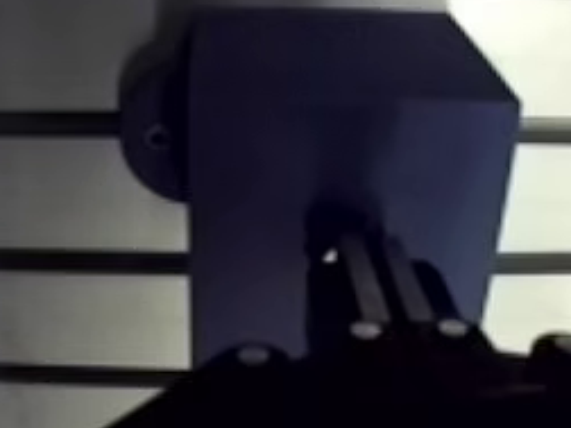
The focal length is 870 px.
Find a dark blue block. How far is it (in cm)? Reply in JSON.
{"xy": [354, 109], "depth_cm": 18.6}
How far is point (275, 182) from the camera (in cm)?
19.3
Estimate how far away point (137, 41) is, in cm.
25.2
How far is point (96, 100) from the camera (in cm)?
26.0
